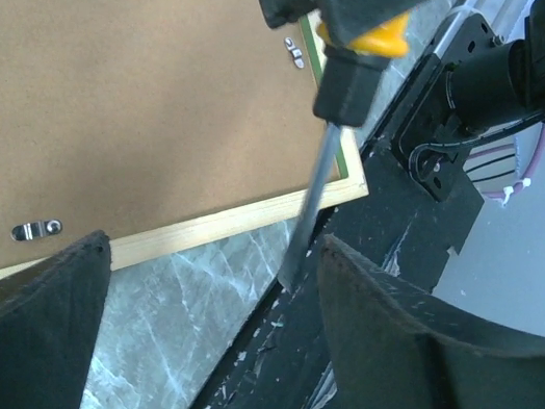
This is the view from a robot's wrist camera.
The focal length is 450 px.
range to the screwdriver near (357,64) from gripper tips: 82 millimeters
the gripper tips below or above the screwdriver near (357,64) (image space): Below
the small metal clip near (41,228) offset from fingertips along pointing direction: 40 millimeters
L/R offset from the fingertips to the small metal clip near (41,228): Left 86 millimeters
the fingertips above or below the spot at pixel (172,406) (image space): Above
